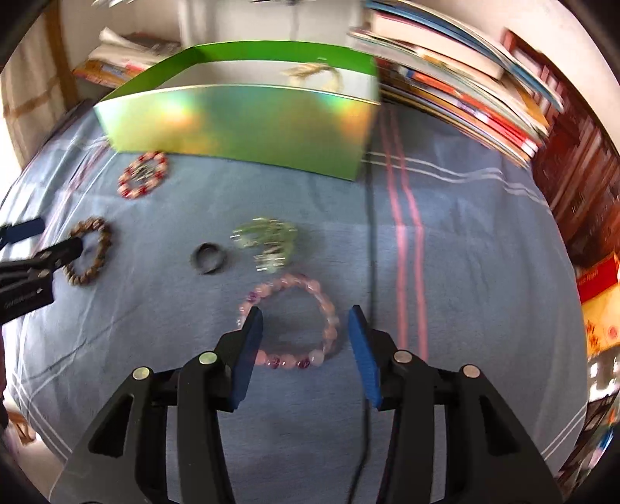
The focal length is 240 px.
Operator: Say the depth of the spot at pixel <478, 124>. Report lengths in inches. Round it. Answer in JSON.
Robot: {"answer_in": 9}
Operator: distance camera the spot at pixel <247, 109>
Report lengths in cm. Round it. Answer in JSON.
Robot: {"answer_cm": 14}
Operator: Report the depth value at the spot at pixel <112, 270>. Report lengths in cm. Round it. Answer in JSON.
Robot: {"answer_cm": 13}
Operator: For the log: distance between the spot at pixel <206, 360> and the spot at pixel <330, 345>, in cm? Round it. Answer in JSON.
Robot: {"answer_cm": 7}
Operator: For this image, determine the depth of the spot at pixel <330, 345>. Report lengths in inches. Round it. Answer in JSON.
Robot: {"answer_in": 5}
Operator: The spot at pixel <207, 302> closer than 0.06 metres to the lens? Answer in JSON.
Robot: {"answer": false}
